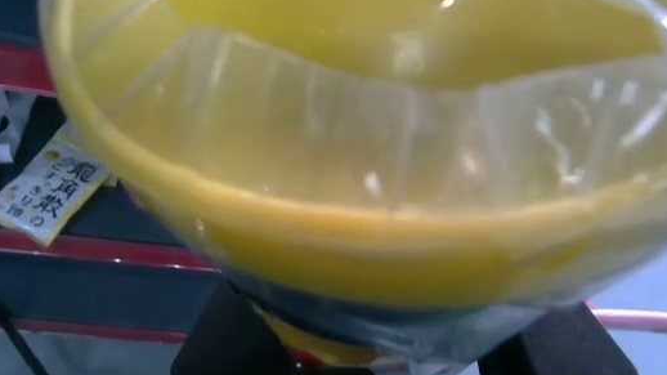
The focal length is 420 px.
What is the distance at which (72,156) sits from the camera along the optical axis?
75.7cm

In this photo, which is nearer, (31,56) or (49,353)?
(31,56)

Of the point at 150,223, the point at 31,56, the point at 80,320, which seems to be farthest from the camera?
the point at 80,320

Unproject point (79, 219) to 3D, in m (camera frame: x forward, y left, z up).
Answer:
(0.726, 0.429, -0.055)

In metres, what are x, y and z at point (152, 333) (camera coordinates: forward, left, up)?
(1.018, 0.429, -0.346)

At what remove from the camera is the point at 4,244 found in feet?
2.293

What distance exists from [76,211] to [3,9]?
0.415 meters

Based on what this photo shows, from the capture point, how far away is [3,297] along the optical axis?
3.311 feet

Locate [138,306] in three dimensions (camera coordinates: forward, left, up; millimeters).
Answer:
(1040, 472, -288)

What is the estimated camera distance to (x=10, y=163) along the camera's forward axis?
74.6 centimetres

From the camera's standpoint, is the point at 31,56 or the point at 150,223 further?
the point at 150,223

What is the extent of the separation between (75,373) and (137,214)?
561 millimetres

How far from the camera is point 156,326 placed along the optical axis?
1.023 m

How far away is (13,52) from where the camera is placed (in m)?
0.358

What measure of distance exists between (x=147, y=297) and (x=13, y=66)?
0.805m

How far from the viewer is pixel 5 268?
103.9cm

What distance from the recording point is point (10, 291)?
3.338 ft

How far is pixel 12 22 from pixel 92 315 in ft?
2.753

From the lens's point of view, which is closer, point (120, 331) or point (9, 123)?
point (9, 123)

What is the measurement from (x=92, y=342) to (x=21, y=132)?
0.551 metres

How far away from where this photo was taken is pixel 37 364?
1017 mm

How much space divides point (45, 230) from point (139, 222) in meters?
0.135

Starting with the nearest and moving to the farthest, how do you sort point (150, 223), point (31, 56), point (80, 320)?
point (31, 56), point (150, 223), point (80, 320)
